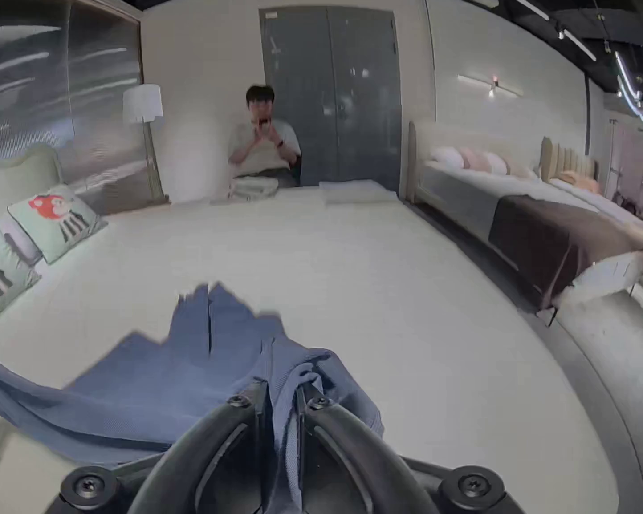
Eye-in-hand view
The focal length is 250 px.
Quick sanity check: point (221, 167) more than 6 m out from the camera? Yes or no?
No.
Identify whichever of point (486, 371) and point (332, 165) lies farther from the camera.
It's point (332, 165).
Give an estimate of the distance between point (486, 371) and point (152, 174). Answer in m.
Somewhere around 3.04 m.
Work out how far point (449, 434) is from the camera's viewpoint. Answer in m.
About 0.23 m from the camera.
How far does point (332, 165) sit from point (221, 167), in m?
1.21 m or so.
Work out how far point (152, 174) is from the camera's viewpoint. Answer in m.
Estimated at 2.26 m.
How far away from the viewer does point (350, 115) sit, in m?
2.48 m from the camera.
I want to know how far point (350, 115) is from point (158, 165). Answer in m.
Estimated: 2.21 m.
